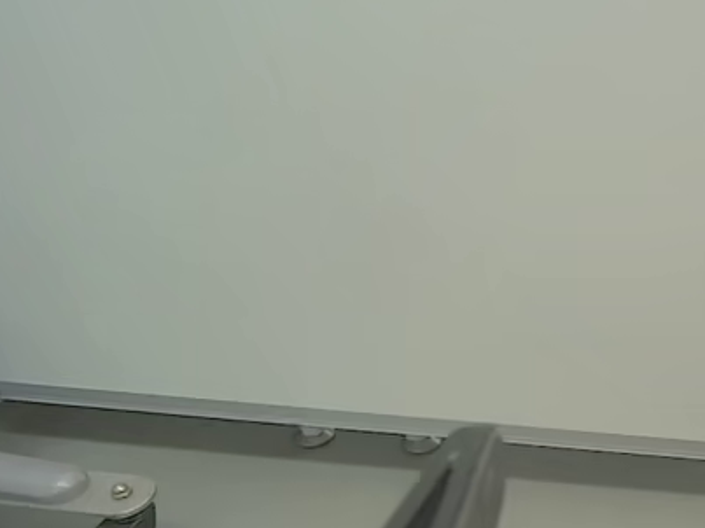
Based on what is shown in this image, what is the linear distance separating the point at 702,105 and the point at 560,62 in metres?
0.102

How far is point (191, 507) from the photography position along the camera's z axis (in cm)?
85.2

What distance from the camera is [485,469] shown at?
9.9 centimetres

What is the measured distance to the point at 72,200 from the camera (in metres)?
0.799

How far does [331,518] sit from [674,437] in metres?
0.320

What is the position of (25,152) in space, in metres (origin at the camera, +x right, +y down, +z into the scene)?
(-0.241, -0.081, 0.791)

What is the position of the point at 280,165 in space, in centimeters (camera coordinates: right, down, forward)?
(-4.8, -7.2, 71.2)

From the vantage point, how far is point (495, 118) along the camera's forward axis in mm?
631

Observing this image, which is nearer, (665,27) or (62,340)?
(665,27)

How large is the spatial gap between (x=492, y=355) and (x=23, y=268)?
1.336 ft

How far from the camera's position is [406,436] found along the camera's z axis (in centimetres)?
80.3

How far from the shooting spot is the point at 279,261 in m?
0.756

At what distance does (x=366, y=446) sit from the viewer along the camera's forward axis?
0.890 meters

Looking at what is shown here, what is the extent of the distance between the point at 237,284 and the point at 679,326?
1.210ft

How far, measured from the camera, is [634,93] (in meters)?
0.584

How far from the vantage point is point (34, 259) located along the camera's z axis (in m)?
0.843

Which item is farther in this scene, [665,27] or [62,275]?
[62,275]

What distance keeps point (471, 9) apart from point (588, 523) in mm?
440

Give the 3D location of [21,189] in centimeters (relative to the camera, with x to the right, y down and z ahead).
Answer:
(-25.1, -5.4, 80.9)

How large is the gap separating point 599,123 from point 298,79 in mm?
217
